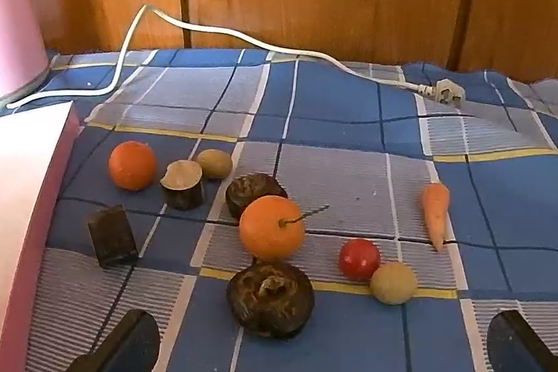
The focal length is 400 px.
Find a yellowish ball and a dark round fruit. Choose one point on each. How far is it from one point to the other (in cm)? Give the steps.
Yellowish ball: at (394, 283), depth ≈ 22.4 cm
Dark round fruit: at (271, 295), depth ≈ 20.4 cm
Difference in the image plane ≈ 6.8 cm
Depth difference = 22.4 − 20.4 = 2.0 cm
Straight-line distance = √(difference in the image plane² + depth difference²) = √(6.8² + 2.0²) = 7.1 cm
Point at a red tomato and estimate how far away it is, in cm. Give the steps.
Location: (358, 257)
Opposite edges: (339, 259), (380, 259)
Size in pixels = 380 − 339 = 41 px
Real size ≈ 2.5 cm
Distance = focal length × real size / size in pixels = 400 × 2.5 / 41 = 24.4 cm
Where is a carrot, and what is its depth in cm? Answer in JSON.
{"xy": [434, 195], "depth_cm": 29.4}
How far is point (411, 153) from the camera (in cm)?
36.3
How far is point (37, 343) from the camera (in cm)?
17.6
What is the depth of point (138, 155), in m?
0.282
